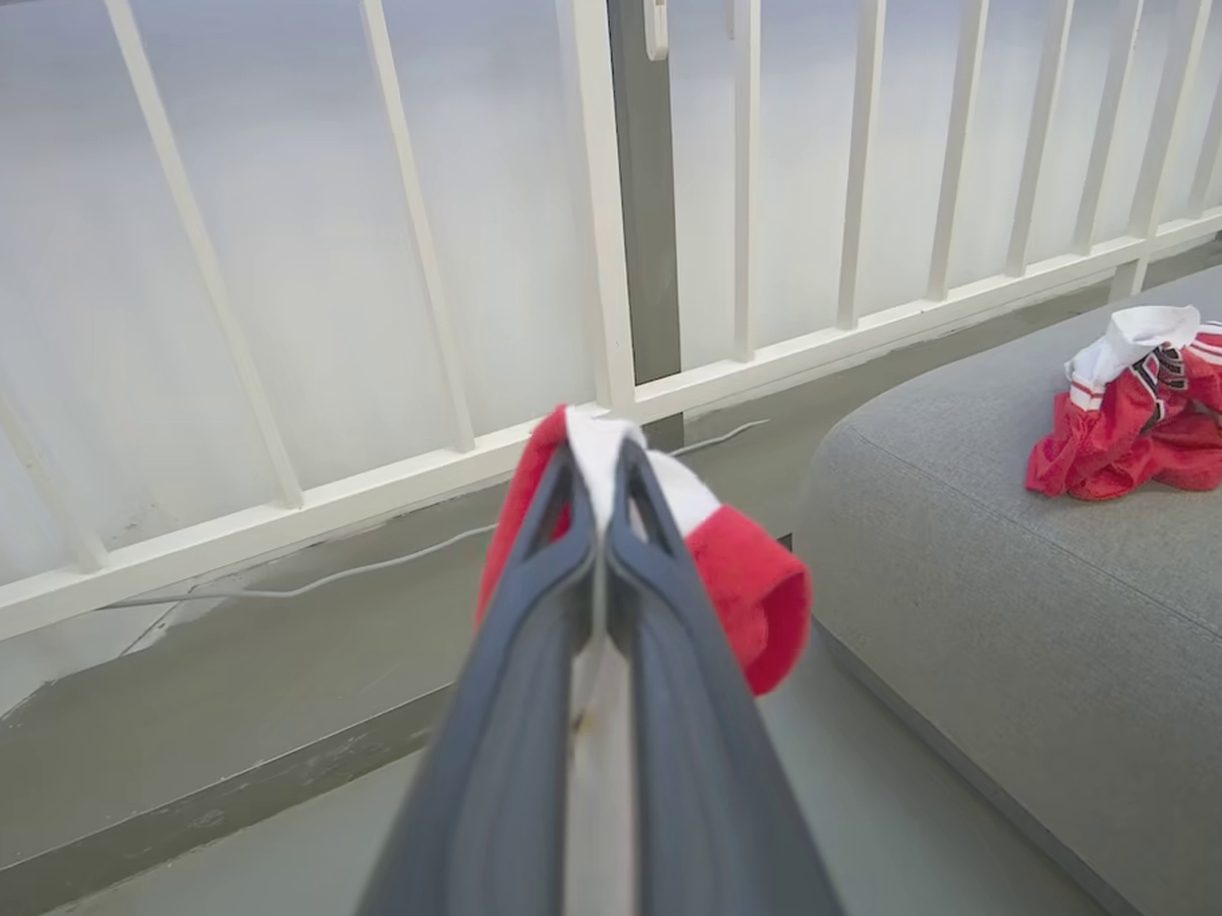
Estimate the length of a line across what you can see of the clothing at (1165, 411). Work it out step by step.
Actual span ~ 12.5 cm
Edges: (1155, 307), (1172, 483)
Span in the image = sqrt((1172 - 1155)**2 + (483 - 307)**2) = 177 px
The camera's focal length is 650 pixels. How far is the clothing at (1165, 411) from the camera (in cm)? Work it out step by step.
Distance from the camera = focal length * actual span / span in the image = 650 * 12.5 / 177 = 45.9 cm
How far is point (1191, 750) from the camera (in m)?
0.375
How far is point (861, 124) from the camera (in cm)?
83.6
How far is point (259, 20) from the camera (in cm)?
71.3
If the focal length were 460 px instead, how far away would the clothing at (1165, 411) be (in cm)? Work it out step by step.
Distance from the camera = focal length * actual span / span in the image = 460 * 12.5 / 177 = 32.5 cm
